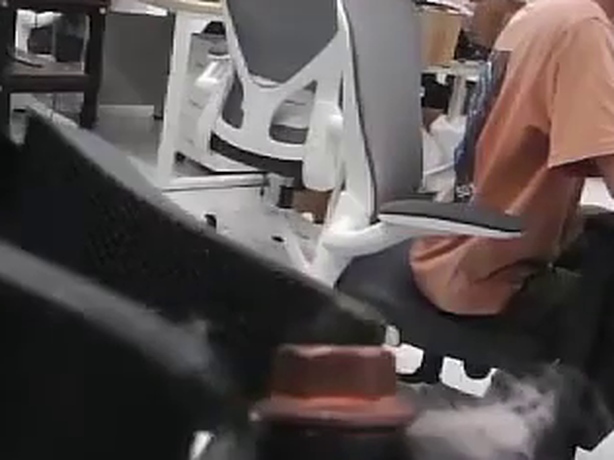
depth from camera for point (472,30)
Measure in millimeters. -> 3952 mm
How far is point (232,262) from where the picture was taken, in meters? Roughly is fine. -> 0.17 m
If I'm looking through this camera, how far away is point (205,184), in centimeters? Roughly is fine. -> 379 cm
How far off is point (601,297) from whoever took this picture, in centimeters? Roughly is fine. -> 147 cm
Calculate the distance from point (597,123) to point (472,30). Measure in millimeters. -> 2502 mm
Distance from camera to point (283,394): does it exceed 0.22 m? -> no
